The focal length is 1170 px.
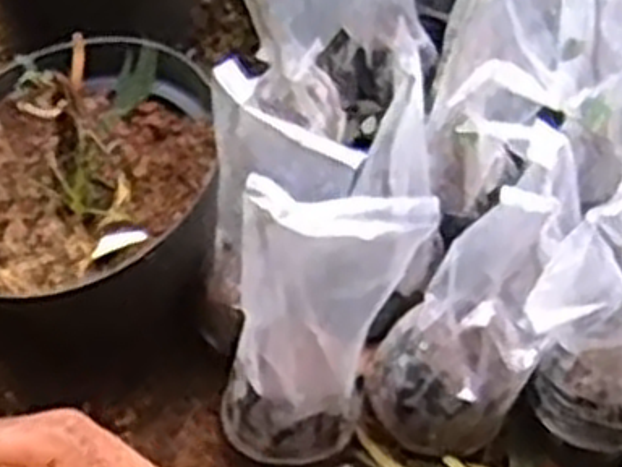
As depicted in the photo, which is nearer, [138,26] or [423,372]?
[423,372]

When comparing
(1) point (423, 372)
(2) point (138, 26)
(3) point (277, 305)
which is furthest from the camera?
(2) point (138, 26)

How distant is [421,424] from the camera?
81.2 cm

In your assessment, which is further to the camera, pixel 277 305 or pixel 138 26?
pixel 138 26

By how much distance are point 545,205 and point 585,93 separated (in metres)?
0.136

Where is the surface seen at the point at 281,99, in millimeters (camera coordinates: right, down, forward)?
(-23, -104, 913)

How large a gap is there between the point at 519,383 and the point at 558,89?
203 mm

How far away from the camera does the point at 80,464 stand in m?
0.303

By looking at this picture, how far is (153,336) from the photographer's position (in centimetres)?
91.4

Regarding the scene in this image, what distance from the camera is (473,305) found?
0.814 m

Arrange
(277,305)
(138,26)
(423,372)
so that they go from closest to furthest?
(277,305), (423,372), (138,26)

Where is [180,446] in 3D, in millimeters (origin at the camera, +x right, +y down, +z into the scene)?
(-93, 152, 838)

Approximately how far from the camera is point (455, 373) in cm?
79.8

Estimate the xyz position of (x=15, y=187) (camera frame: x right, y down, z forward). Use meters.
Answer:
(-0.225, -0.035, 0.879)

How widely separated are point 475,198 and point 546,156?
156 mm

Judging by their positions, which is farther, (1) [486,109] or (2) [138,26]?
(2) [138,26]

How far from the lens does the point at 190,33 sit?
1.156 meters

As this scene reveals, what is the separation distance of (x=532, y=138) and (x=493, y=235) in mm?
71

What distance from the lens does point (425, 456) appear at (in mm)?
841

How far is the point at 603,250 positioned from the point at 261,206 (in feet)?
0.684

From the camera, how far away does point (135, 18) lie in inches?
43.79

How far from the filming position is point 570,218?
29.86 inches

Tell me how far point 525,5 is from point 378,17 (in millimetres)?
178
